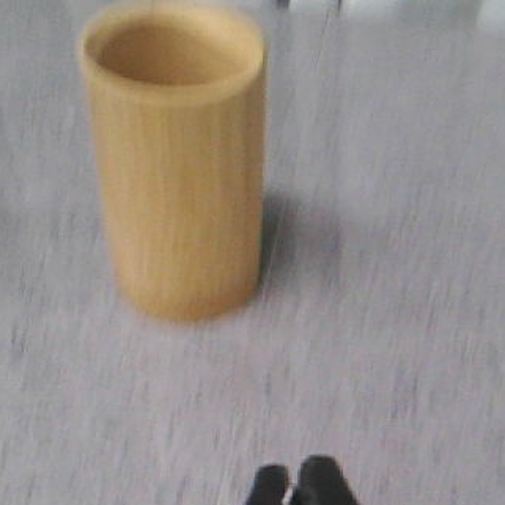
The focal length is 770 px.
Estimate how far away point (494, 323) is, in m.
0.412
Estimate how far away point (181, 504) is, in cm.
32.4
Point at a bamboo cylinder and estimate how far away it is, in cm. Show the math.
Location: (173, 68)
Edges: (96, 158), (261, 158)
Size in pixels = 261 - 96 = 165 px
Physical size ≈ 7.4 cm
Distance from the camera = focal length · physical size / size in pixels = 770 · 7.4 / 165 = 34.5 cm
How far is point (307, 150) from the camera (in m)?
0.517
